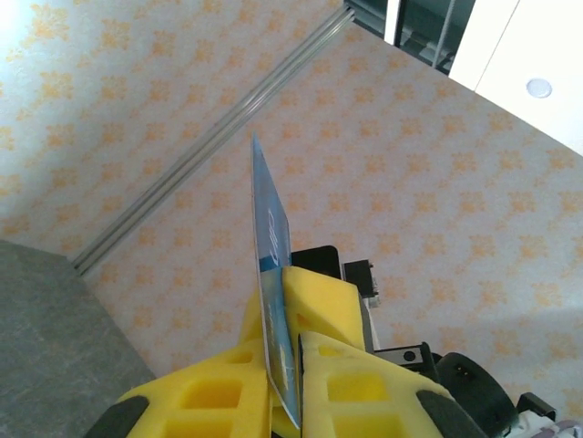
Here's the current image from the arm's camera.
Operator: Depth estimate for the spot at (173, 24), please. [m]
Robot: roughly 0.637 m
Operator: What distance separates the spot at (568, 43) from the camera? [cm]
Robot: roughly 184.1 cm
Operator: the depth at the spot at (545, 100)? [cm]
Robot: roughly 216.4 cm
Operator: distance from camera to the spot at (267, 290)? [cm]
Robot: roughly 10.4 cm
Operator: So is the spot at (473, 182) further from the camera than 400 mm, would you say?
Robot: yep
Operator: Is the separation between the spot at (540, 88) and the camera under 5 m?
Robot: yep
